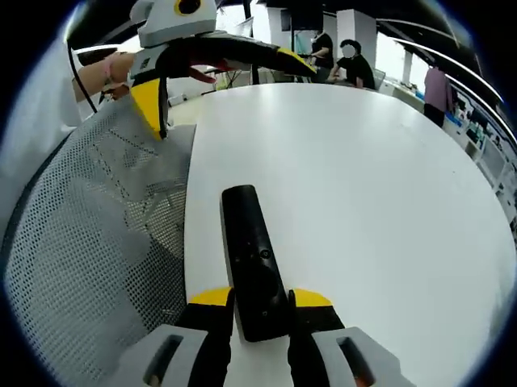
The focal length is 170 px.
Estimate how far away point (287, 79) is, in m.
1.638
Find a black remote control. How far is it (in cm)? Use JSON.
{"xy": [262, 305], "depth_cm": 10.5}
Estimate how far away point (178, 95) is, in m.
2.775
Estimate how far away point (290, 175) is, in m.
0.216
